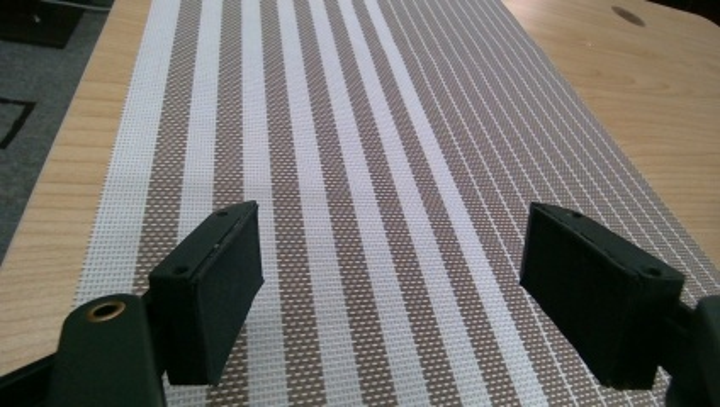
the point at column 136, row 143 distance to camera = 15 cm.
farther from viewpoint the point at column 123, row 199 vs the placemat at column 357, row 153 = The placemat at column 357, row 153.
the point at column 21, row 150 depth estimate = 79 cm.
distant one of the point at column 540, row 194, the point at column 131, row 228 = The point at column 540, row 194.
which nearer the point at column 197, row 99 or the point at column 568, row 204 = The point at column 197, row 99.
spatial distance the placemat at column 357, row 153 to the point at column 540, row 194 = 10 cm.
